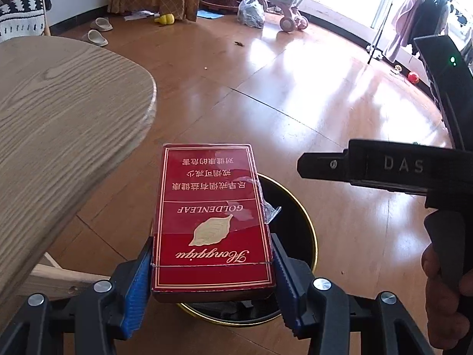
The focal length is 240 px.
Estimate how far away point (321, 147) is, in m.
0.83
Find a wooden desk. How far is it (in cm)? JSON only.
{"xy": [17, 147], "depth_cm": 13.5}
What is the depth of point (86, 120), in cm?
15.8
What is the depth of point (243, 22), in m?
1.64
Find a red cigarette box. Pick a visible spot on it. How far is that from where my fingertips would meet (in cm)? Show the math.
Where the fingertips would meet: at (208, 242), depth ≈ 13.1 cm
Red cigarette box: at (213, 224), depth ≈ 11.1 cm
Forward = object depth − fingertip depth = 11.1 − 13.1 = -2.0 cm
Right of the fingertips ≈ 0.2 cm
Down from the fingertips ≈ -1.4 cm
Straight-line distance = √(forward² + right² + down²) = √((-2.0)² + 0.2² + (-1.4)²) = 2.4 cm
